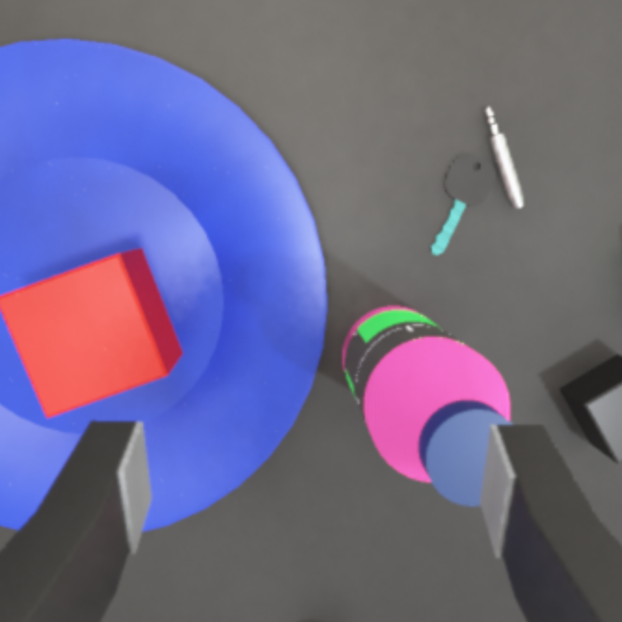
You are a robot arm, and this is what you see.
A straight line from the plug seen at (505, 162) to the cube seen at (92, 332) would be twenty-one centimetres long.
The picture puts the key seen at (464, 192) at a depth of thirty-eight centimetres.
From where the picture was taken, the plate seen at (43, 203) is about thirty-seven centimetres away.
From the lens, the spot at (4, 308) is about thirty-two centimetres away.
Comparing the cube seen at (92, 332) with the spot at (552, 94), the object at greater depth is the spot at (552, 94).
